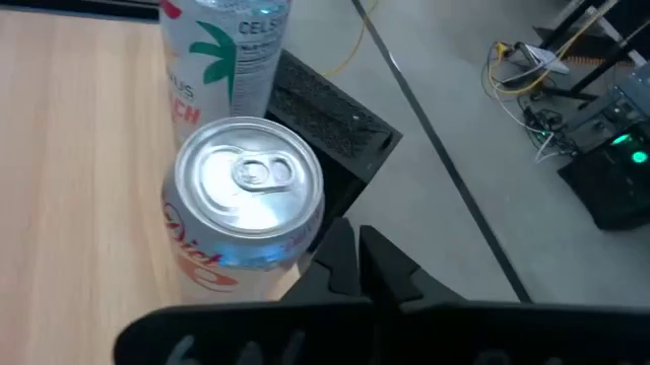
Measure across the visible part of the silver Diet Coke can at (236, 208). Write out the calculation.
Real size: about 5.9 cm
Edge pixels: (164, 213), (323, 204)
Apparent size = sqrt((323 - 164)^2 + (213 - 204)^2) = 159 px
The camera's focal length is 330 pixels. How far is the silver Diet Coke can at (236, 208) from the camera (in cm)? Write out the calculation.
Distance = focal length * real size / apparent size = 330 * 5.9 / 159 = 12.2 cm
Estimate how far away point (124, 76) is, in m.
0.271
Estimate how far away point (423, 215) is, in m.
1.589
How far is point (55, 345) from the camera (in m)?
0.179
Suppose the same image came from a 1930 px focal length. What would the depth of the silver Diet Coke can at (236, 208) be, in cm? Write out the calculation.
Distance = focal length * real size / apparent size = 1930 * 5.9 / 159 = 71.6 cm
